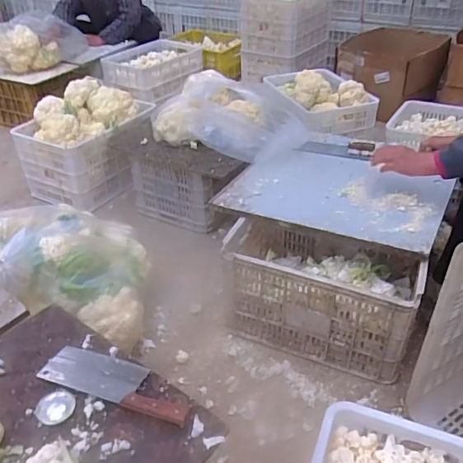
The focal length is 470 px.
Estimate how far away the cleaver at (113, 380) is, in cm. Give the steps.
Edge pixels: (50, 359), (190, 408)
True size ≈ 27.1 cm
Apparent size = √((190 - 50)² + (408 - 359)²) = 148 px
Depth = focal length · true size / apparent size = 470 · 27.1 / 148 = 86.1 cm
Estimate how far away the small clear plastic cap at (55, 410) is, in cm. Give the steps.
Edge pixels: (35, 407), (75, 407)
True size ≈ 6.9 cm
Apparent size = 75 - 35 = 40 px
Depth = focal length · true size / apparent size = 470 · 6.9 / 40 = 81.1 cm
